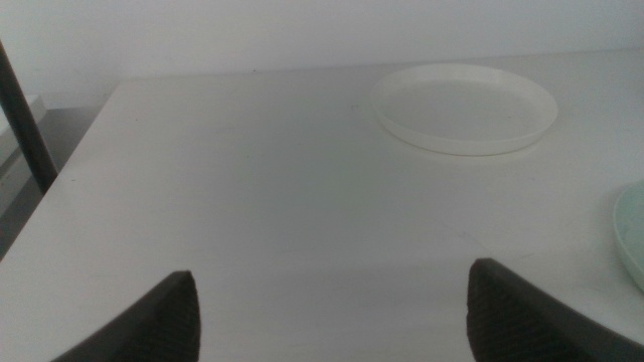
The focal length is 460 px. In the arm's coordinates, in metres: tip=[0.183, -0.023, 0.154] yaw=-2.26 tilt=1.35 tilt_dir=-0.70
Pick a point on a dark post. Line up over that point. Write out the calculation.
Dark post: at (25, 121)
Spot straight below the gripper: below the image
Gap right in the image ≈ -0.249 m
Gap up in the image ≈ 0.271 m
Image right, in the arm's axes = (cos(yaw), sin(yaw)) = (cos(-2.26), sin(-2.26)) = (-0.636, -0.772)
Image up, in the arm's axes = (-sin(yaw), cos(yaw)) = (0.772, -0.636)
Move = gap right × image right + gap up × image up = -0.249 × (-0.636, -0.772) + 0.271 × (0.772, -0.636) = (0.368, 0.020) m
New position = tip + move = (0.183, -0.023) + (0.368, 0.020) = (0.551, -0.003) m
Length of the move = √(0.368² + 0.020²) = 0.369 m
Lined up before moving (within 0.02 m)? 0.369 ≥ 0.02, so no
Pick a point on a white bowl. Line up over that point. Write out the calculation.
White bowl: at (463, 108)
Spot straight below the gripper: below the image
Gap right in the image ≈ 0.161 m
Gap up in the image ≈ 0.387 m
Image right, in the arm's axes = (cos(yaw), sin(yaw)) = (cos(-2.26), sin(-2.26)) = (-0.636, -0.772)
Image up, in the arm's axes = (-sin(yaw), cos(yaw)) = (0.772, -0.636)
Move = gap right × image right + gap up × image up = 0.161 × (-0.636, -0.772) + 0.387 × (0.772, -0.636) = (0.196, -0.370) m
New position = tip + move = (0.183, -0.023) + (0.196, -0.370) = (0.379, -0.393) m
Length of the move = √(0.196² + (-0.370)²) = 0.419 m
Lined up before moving (within 0.02 m)? 0.419 ≥ 0.02, so no
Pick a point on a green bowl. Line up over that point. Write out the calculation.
Green bowl: at (633, 241)
Spot straight below the gripper: below the image
Gap right in the image ≈ 0.223 m
Gap up in the image ≈ 0.165 m
Image right, in the arm's axes = (cos(yaw), sin(yaw)) = (cos(-2.26), sin(-2.26)) = (-0.636, -0.772)
Image up, in the arm's axes = (-sin(yaw), cos(yaw)) = (0.772, -0.636)
Move = gap right × image right + gap up × image up = 0.223 × (-0.636, -0.772) + 0.165 × (0.772, -0.636) = (-0.014, -0.277) m
New position = tip + move = (0.183, -0.023) + (-0.014, -0.277) = (0.169, -0.300) m
Length of the move = √((-0.014)² + (-0.277)²) = 0.277 m
Lined up before moving (within 0.02 m)? 0.277 ≥ 0.02, so no
